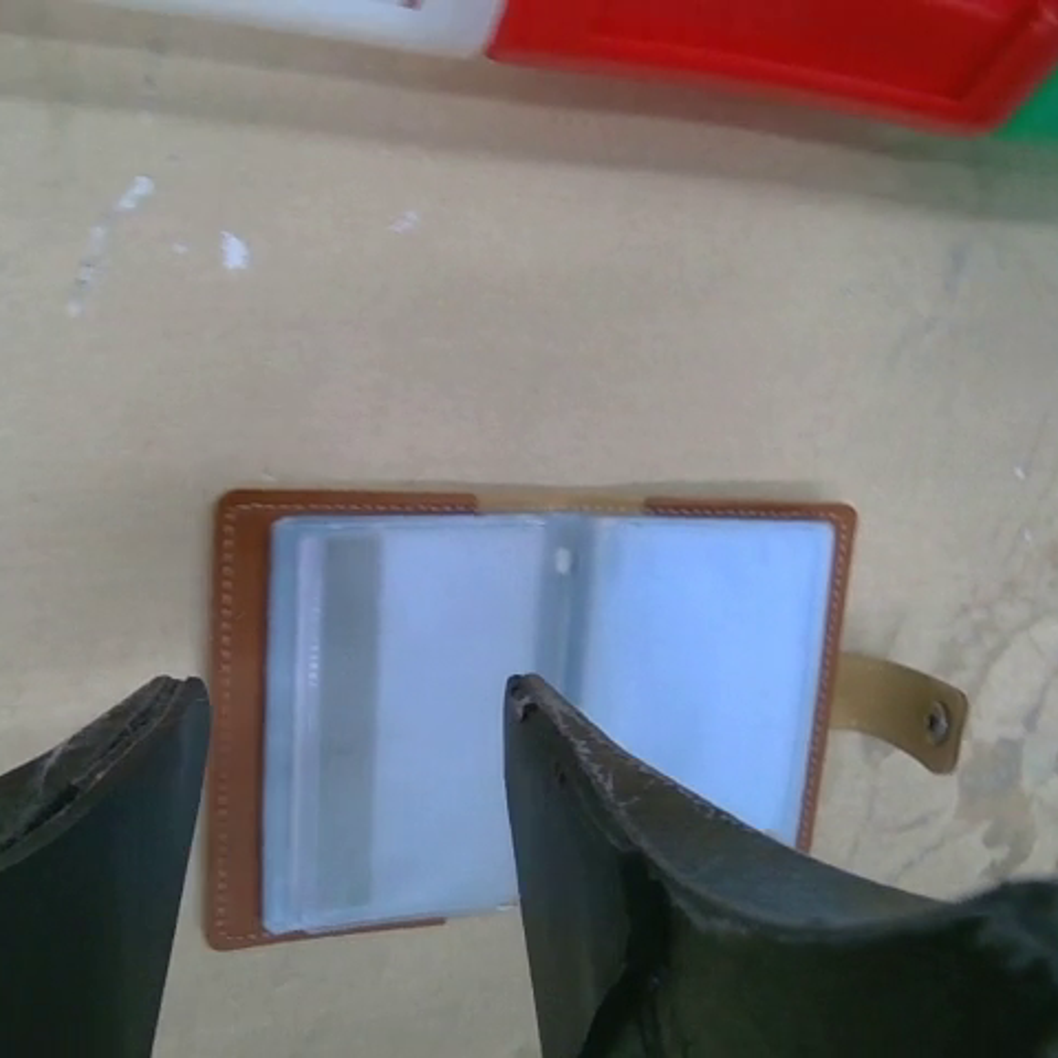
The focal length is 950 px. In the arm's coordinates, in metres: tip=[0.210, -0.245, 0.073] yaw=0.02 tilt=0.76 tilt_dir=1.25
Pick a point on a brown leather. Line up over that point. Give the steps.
Brown leather: at (252, 508)
Spot straight below the gripper: (283, 627)
Error right in the picture ≈ -0.006 m
Error up in the picture ≈ 0.025 m
Picture right, in the arm's axes = (cos(yaw), sin(yaw)) = (cos(0.02), sin(0.02)) = (1.000, 0.020)
Picture up, in the arm's axes = (-sin(yaw), cos(yaw)) = (-0.020, 1.000)
Move = error right * picture right + error up * picture up = -0.006 * (1.000, 0.020) + 0.025 * (-0.020, 1.000) = (-0.007, 0.025) m
Target = tip + move = (0.210, -0.245) + (-0.007, 0.025) = (0.203, -0.220) m
Distance to move = sqrt((-0.007)^2 + 0.025^2) = 0.026 m
Lined up to begin with (within 0.02 m)? 0.026 >= 0.02, so no
